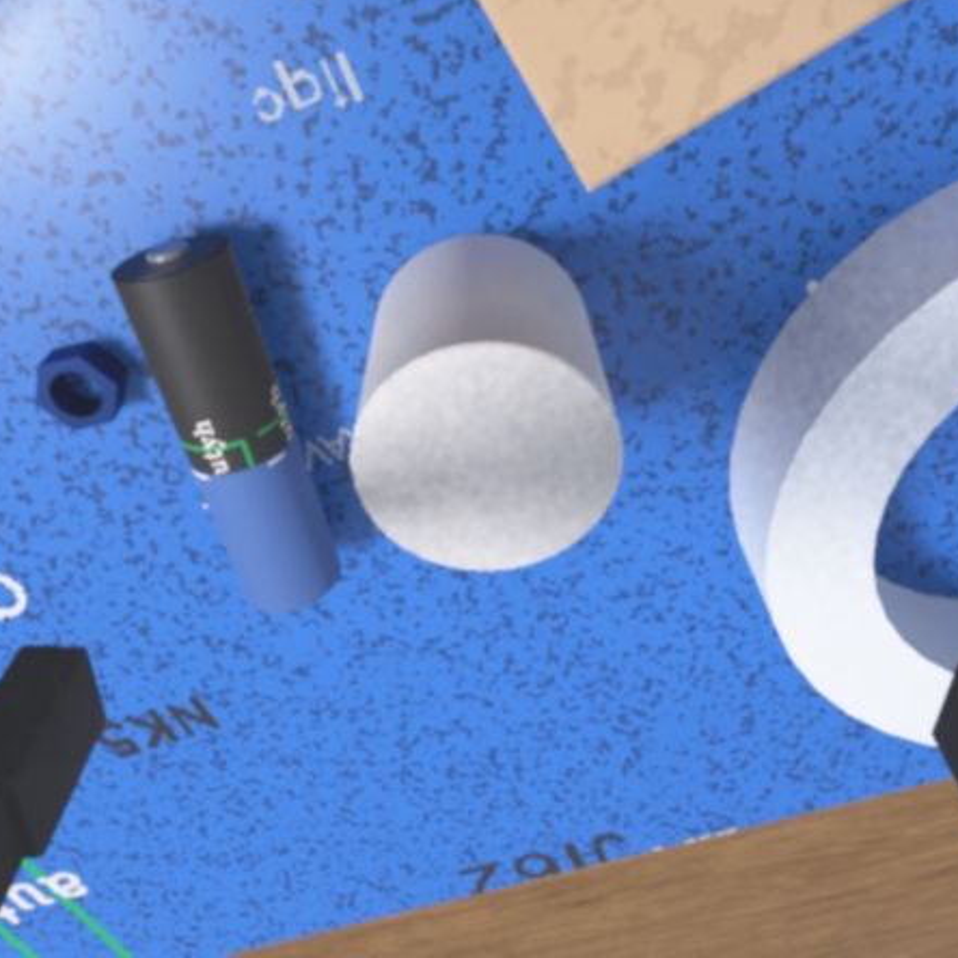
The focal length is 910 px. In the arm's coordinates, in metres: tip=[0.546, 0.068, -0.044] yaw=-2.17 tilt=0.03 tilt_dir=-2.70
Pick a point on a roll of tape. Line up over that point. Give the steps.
Roll of tape: at (883, 393)
Going straight down, the gripper lands at: (505, 512)
Gap right in the picture: about 0.056 m
Gap up in the picture: about 0.010 m
Picture right, in the arm's axes = (cos(yaw), sin(yaw)) = (cos(-2.17), sin(-2.17)) = (-0.564, -0.826)
Picture up, in the arm's axes = (-sin(yaw), cos(yaw)) = (0.826, -0.564)
Move = gap right * picture right + gap up * picture up = 0.056 * (-0.564, -0.826) + 0.010 * (0.826, -0.564) = (-0.023, -0.052) m
New position = tip + move = (0.546, 0.068) + (-0.023, -0.052) = (0.523, 0.016) m
Length of the move = sqrt((-0.023)^2 + (-0.052)^2) = 0.057 m
Lined up to begin with (within 0.02 m)? 0.057 >= 0.02, so no
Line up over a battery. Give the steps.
Battery: at (229, 417)
Going straight down, the gripper lands at: (505, 512)
Gap right in the picture: about -0.042 m
Gap up in the picture: about 0.001 m
Picture right, in the arm's axes = (cos(yaw), sin(yaw)) = (cos(-2.17), sin(-2.17)) = (-0.564, -0.826)
Picture up, in the arm's axes = (-sin(yaw), cos(yaw)) = (0.826, -0.564)
Move = gap right * picture right + gap up * picture up = -0.042 * (-0.564, -0.826) + 0.001 * (0.826, -0.564) = (0.025, 0.034) m
New position = tip + move = (0.546, 0.068) + (0.025, 0.034) = (0.571, 0.102) m
Length of the move = sqrt(0.025^2 + 0.034^2) = 0.042 m
Lined up to begin with (within 0.02 m)? 0.042 >= 0.02, so no
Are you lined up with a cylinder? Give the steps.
Cylinder: at (484, 408)
Going straight down, the gripper lands at: (505, 512)
Gap right in the picture: about -0.003 m
Gap up in the picture: about 0.016 m
Picture right, in the arm's axes = (cos(yaw), sin(yaw)) = (cos(-2.17), sin(-2.17)) = (-0.564, -0.826)
Picture up, in the arm's axes = (-sin(yaw), cos(yaw)) = (0.826, -0.564)
Move = gap right * picture right + gap up * picture up = -0.003 * (-0.564, -0.826) + 0.016 * (0.826, -0.564) = (0.015, -0.007) m
New position = tip + move = (0.546, 0.068) + (0.015, -0.007) = (0.561, 0.061) m
Length of the move = sqrt(0.015^2 + (-0.007)^2) = 0.017 m
Lined up (within 0.02 m)? 0.017 < 0.02, so yes
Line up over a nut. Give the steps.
Nut: at (74, 402)
Going straight down, the gripper lands at: (505, 512)
Gap right in the picture: about -0.073 m
Gap up in the picture: about -0.004 m
Picture right, in the arm's axes = (cos(yaw), sin(yaw)) = (cos(-2.17), sin(-2.17)) = (-0.564, -0.826)
Picture up, in the arm's axes = (-sin(yaw), cos(yaw)) = (0.826, -0.564)
Move = gap right * picture right + gap up * picture up = -0.073 * (-0.564, -0.826) + (-0.004) * (0.826, -0.564) = (0.038, 0.063) m
New position = tip + move = (0.546, 0.068) + (0.038, 0.063) = (0.584, 0.131) m
Length of the move = sqrt(0.038^2 + 0.063^2) = 0.074 m
Lined up to begin with (within 0.02 m)? 0.074 >= 0.02, so no
